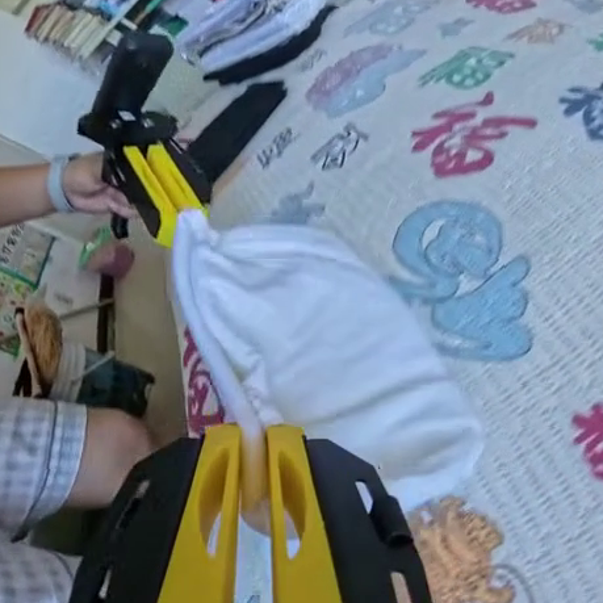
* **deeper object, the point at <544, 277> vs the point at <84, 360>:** the point at <84, 360>
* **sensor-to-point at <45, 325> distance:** 43.3 inches
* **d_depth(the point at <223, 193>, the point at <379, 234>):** 9.8 inches
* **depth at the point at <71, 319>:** 68.0 inches
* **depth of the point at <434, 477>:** 8.5 inches
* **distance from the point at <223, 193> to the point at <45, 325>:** 36.3 inches
